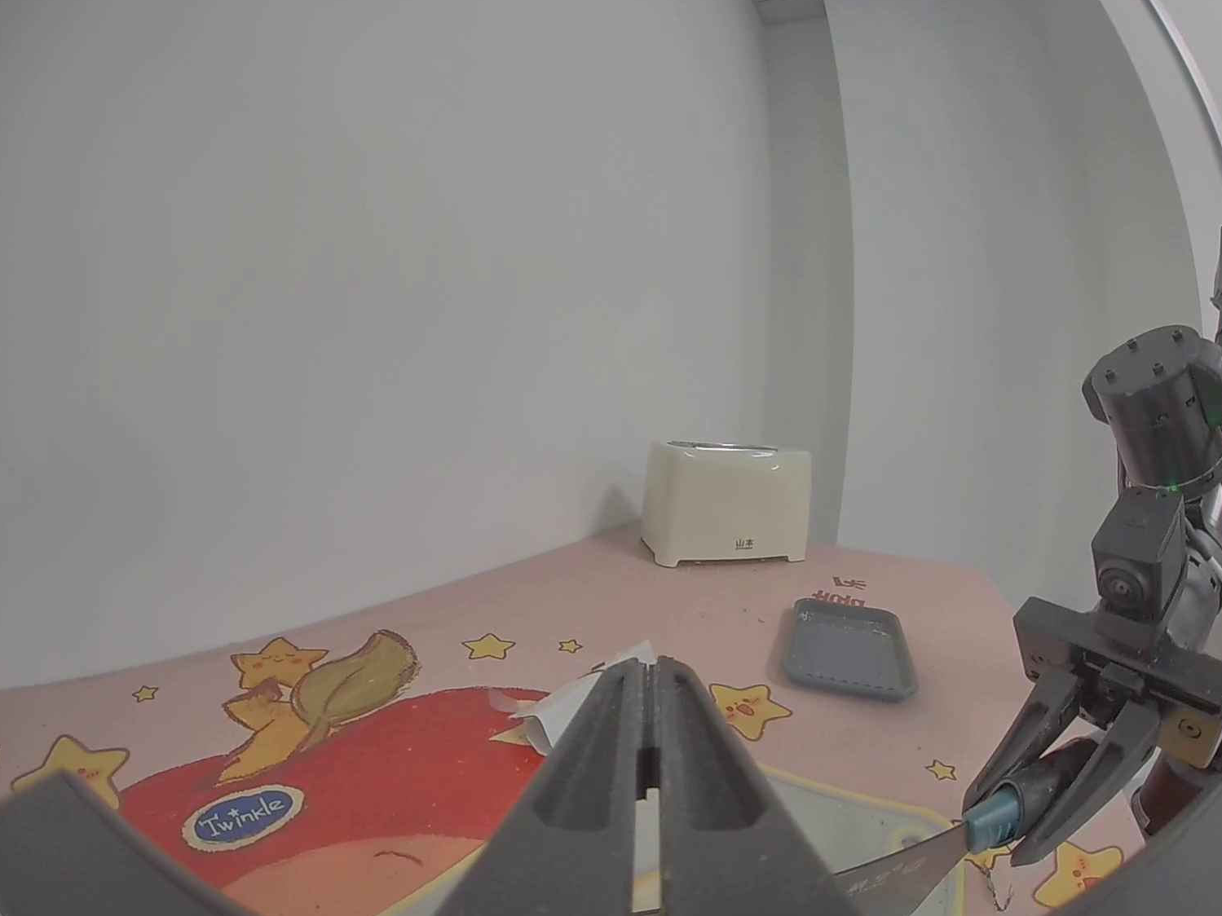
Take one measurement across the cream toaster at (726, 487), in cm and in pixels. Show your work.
Real size ≈ 15.2 cm
Opposite edges: (723, 559), (728, 445)
Size in the image = sqrt((728 - 723)^2 + (559 - 445)^2) = 114 px
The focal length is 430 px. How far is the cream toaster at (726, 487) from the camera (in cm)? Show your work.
Depth = focal length * real size / size in the image = 430 * 15.2 / 114 = 57.3 cm
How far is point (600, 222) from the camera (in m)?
0.605
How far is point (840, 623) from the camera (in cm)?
38.6
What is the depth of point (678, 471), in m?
0.538
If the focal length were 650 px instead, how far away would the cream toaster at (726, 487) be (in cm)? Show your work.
Depth = focal length * real size / size in the image = 650 * 15.2 / 114 = 86.7 cm
